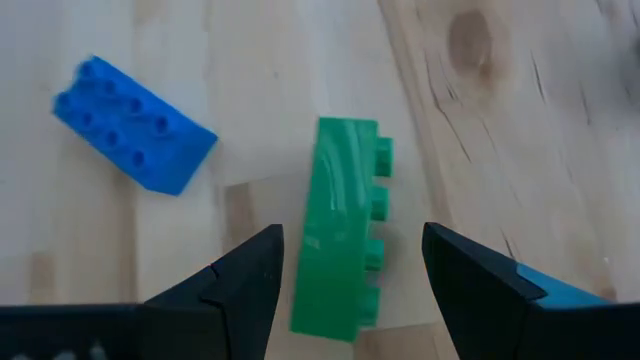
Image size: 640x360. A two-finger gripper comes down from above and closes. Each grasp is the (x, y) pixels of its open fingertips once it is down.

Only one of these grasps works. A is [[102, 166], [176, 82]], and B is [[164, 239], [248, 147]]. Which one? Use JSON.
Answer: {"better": "A", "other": "misses"}

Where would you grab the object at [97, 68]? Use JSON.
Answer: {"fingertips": [[109, 180], [182, 81]]}

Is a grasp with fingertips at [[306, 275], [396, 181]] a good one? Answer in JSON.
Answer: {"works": false, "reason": "too_narrow"}

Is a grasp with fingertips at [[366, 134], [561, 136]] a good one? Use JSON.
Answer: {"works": false, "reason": "finger_hits_object"}

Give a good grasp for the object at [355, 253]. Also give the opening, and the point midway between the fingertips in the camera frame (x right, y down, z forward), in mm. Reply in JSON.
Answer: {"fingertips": [[289, 220], [418, 236]], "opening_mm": 47, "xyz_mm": [9, 17, 117]}

